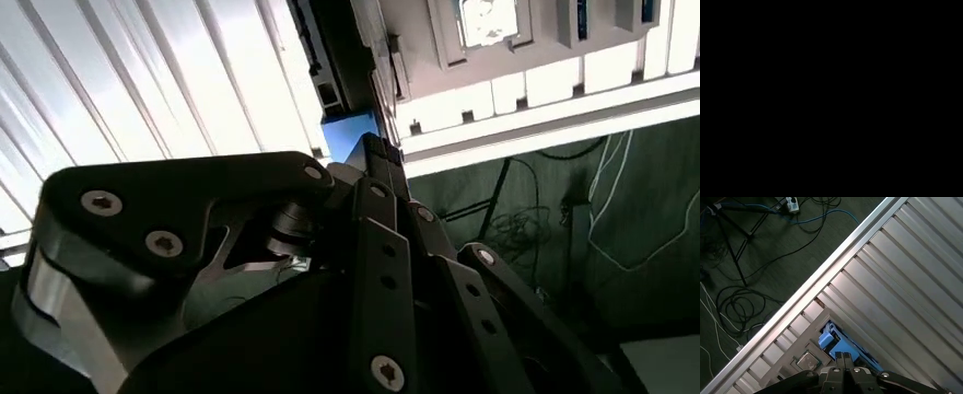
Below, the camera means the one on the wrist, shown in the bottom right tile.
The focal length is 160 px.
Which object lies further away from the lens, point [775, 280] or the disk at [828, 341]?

point [775, 280]

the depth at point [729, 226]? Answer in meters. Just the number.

1.150

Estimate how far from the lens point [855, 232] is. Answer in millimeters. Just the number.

334

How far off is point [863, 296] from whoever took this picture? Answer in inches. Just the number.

13.2

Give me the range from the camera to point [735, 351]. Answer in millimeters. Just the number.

1159

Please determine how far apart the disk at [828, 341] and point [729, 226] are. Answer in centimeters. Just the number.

134.0

